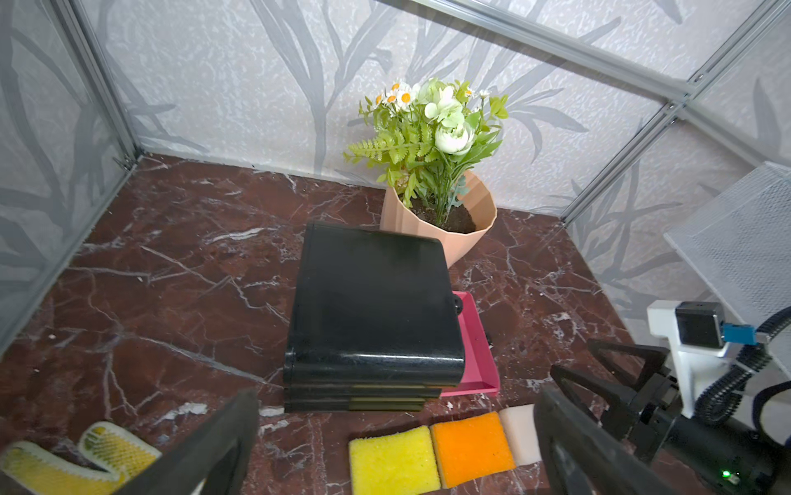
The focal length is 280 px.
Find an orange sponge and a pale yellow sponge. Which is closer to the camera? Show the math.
Orange sponge: at (471, 444), depth ≈ 40.7 cm
Pale yellow sponge: at (394, 463), depth ≈ 36.9 cm
Comparison: 36.9 < 40.7
Answer: pale yellow sponge
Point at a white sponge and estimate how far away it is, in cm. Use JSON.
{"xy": [515, 416], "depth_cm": 44.5}
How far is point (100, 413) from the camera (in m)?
0.33
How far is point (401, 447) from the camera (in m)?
0.38
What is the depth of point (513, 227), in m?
0.79
